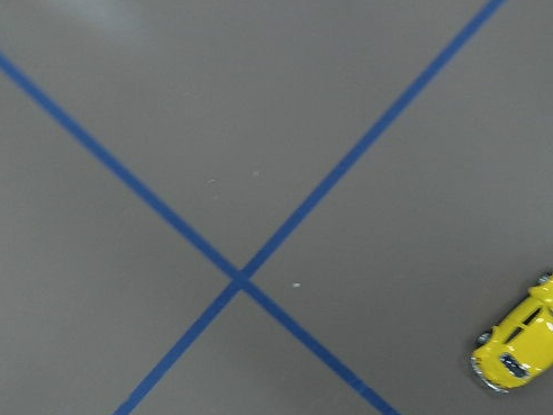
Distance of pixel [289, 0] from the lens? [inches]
About 17.0 in.
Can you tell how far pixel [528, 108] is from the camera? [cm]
About 42.9 cm.
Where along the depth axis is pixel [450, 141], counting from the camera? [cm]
About 43.0 cm.
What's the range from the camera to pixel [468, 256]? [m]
About 0.429 m.
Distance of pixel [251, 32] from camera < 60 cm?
Yep.
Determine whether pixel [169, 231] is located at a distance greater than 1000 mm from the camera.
Nope.
